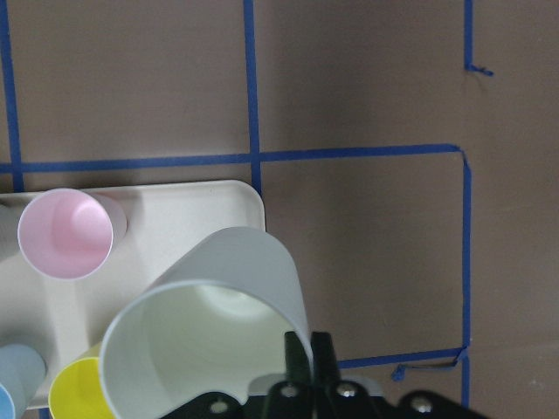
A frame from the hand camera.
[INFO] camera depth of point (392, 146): 44.7 centimetres.
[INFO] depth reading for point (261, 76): 42.4 centimetres.
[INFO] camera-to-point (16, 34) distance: 39.4 centimetres.
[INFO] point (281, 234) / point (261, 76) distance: 16.9 centimetres.
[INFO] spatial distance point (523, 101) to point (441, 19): 13.3 centimetres.
